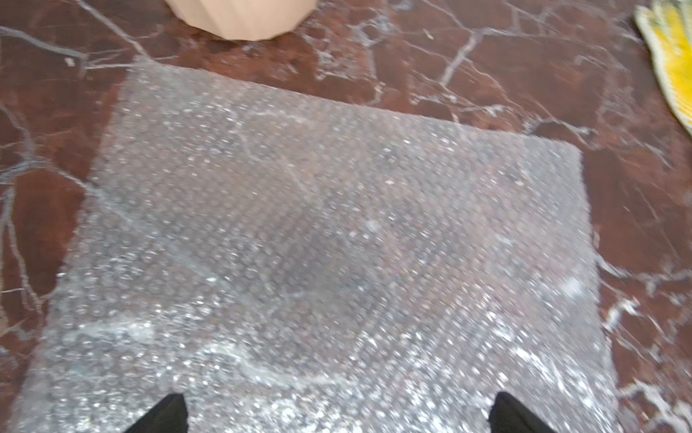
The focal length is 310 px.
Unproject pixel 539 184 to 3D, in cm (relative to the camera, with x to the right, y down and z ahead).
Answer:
(17.4, -2.6, 28.9)

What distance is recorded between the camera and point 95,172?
0.232 m

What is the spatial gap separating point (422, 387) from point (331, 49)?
28.2 cm

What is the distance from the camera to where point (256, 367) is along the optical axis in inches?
8.14

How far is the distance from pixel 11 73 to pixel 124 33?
3.54 inches

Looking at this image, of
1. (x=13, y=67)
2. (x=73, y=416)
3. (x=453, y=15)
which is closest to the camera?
(x=73, y=416)

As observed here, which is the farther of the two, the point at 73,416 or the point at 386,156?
the point at 386,156

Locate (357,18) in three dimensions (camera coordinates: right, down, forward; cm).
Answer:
(1.1, -18.3, 32.0)

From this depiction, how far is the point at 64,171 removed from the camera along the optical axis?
0.750ft

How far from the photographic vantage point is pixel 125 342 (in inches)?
7.86

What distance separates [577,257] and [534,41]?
0.721 feet

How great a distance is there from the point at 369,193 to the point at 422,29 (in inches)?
7.17

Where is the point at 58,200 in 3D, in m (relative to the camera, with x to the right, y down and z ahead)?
(-0.210, -0.011, 0.222)

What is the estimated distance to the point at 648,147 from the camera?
324 mm

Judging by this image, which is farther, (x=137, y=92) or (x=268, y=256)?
(x=137, y=92)

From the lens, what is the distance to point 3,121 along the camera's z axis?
0.234 metres

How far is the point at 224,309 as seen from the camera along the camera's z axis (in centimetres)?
21.6

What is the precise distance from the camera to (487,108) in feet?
1.012

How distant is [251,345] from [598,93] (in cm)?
40.4

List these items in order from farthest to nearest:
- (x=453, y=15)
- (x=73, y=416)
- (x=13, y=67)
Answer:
1. (x=453, y=15)
2. (x=13, y=67)
3. (x=73, y=416)

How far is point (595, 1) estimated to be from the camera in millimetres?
382

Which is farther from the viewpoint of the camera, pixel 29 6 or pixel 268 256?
pixel 29 6
